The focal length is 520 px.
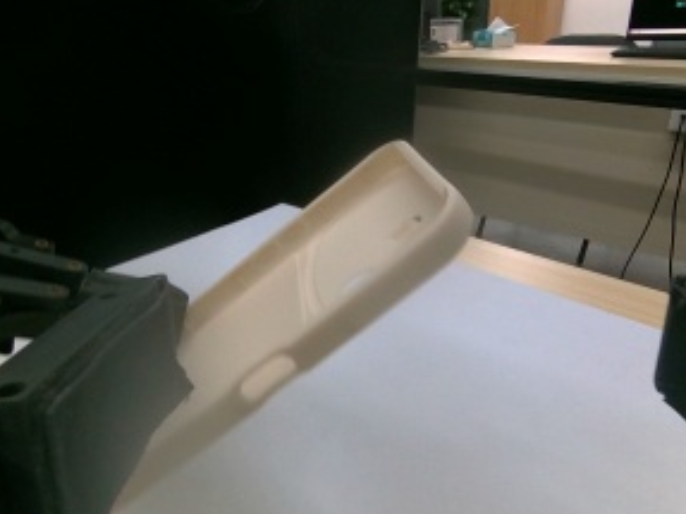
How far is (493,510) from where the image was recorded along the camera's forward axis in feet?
0.82

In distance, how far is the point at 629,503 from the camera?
0.807 feet

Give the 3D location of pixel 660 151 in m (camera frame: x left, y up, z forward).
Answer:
(-0.810, 0.268, 1.280)

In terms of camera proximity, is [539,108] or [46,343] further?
[539,108]

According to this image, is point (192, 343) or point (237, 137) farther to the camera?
point (237, 137)

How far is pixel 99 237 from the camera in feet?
4.40

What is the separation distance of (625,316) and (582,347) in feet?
0.30

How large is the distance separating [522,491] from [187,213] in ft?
4.57

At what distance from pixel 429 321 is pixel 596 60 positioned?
4.071ft

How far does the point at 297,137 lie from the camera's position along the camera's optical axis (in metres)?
1.67

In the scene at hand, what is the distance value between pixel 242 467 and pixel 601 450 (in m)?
0.20

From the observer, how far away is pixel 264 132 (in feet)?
5.36

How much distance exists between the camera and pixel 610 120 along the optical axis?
52.76 inches

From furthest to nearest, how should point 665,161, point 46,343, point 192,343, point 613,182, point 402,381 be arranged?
point 613,182, point 665,161, point 402,381, point 192,343, point 46,343

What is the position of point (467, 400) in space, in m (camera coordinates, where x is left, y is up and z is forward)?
(-0.078, -0.089, 0.320)

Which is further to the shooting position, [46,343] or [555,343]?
[555,343]

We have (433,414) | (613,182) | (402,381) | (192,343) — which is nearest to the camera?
(192,343)

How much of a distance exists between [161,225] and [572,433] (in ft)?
4.42

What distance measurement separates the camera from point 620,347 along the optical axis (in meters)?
0.35

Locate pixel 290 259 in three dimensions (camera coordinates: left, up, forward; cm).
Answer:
(2.1, -0.1, 21.0)

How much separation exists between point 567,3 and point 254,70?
3.24 m

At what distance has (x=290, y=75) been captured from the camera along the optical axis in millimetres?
1586

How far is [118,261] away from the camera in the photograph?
1.40 meters
